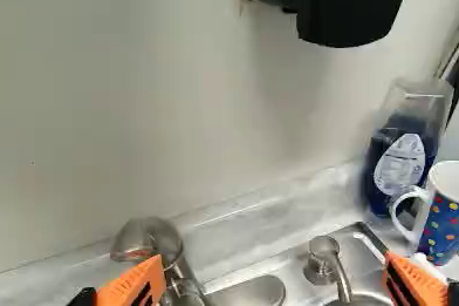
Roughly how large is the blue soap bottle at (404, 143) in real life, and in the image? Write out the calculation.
Physical span ≈ 20.8 cm
Endpoints: (381, 216), (424, 81)
Span in the image = sqrt((424 - 381)^2 + (216 - 81)^2) = 142 px
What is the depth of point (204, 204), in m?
0.401
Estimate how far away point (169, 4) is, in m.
0.239
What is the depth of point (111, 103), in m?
0.270
